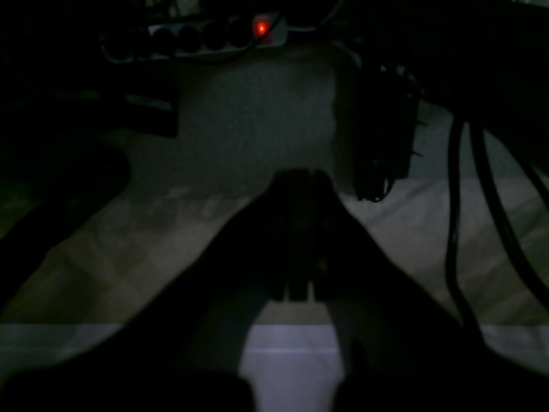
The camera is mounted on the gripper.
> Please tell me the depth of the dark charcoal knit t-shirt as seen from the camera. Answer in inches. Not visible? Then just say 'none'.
none
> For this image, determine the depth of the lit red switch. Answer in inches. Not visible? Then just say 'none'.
18.8
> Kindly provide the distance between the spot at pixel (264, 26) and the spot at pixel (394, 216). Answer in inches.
21.7
